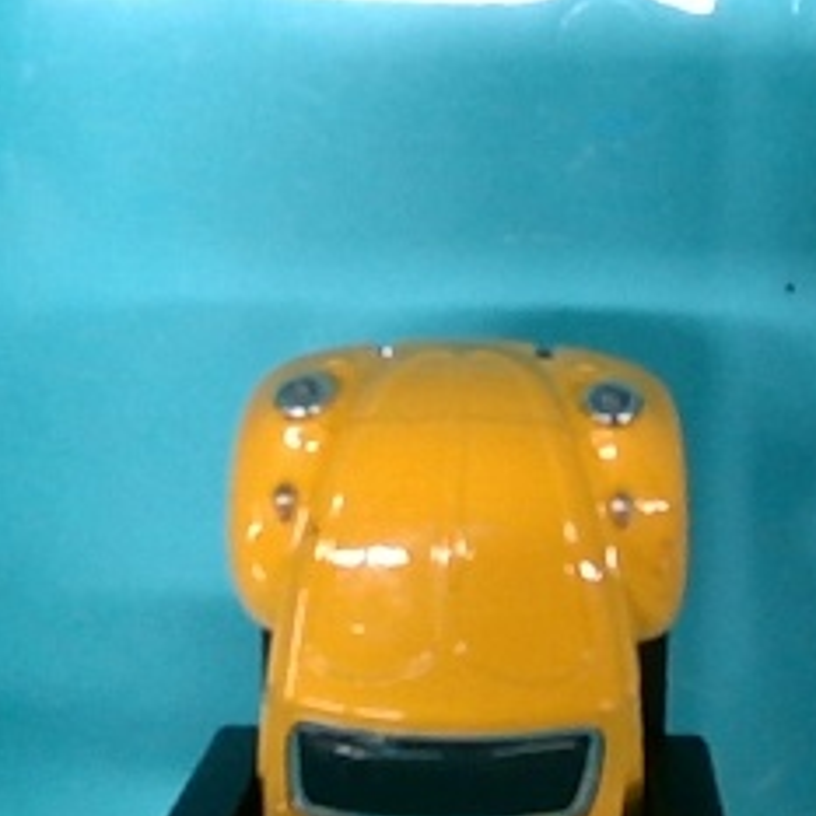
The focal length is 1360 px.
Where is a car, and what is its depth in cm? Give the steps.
Position in the image: (457, 572)
Opposite edges: (260, 756), (649, 756)
Span in pixels = 649 - 260 = 389 px
Real span ≈ 3.9 cm
Distance from the camera = focal length * real span / span in pixels = 1360 * 3.9 / 389 = 13.6 cm
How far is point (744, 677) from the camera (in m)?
0.200
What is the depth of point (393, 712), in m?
0.133
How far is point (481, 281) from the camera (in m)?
0.190
